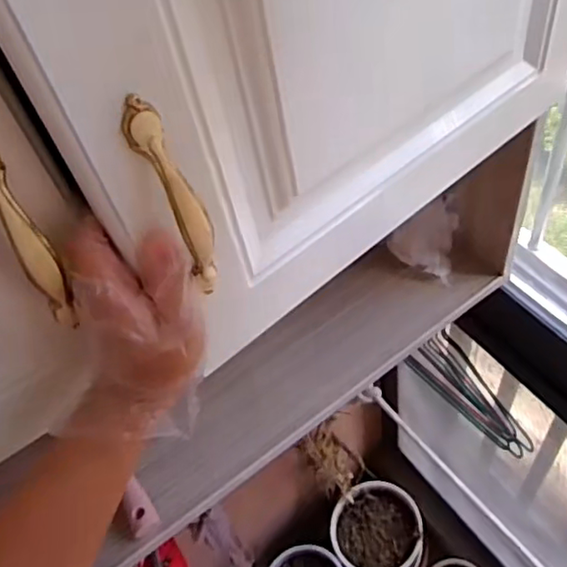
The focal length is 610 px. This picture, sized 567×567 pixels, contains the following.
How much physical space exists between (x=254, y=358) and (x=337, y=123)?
0.466 metres

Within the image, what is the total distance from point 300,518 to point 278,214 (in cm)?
146.0

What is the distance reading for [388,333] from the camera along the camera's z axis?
756mm

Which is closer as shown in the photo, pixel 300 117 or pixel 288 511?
pixel 300 117

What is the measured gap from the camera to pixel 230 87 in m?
0.293

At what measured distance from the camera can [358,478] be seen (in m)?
1.745

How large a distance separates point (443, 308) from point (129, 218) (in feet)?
1.789

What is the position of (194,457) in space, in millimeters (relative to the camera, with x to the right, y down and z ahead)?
(-100, 199, 728)

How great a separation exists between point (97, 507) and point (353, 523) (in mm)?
1516

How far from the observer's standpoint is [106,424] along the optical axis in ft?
1.126

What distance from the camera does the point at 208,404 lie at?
76.6cm

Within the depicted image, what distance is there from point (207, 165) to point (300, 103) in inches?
2.44

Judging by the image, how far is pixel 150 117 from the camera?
0.259 m

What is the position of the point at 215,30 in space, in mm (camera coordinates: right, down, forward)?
(-30, -114, 268)

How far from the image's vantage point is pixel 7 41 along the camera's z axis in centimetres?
21.9

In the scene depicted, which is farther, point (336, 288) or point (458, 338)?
point (458, 338)

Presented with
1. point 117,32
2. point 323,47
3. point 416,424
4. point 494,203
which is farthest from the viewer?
point 416,424

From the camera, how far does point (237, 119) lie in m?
0.308

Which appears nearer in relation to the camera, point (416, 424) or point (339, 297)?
point (339, 297)

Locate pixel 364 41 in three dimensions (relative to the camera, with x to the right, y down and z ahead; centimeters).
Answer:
(4.6, -13.7, 33.0)

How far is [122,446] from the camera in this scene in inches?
13.50

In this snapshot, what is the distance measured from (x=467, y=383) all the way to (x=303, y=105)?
789 mm

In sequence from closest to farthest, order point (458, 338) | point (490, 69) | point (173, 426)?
point (173, 426), point (490, 69), point (458, 338)
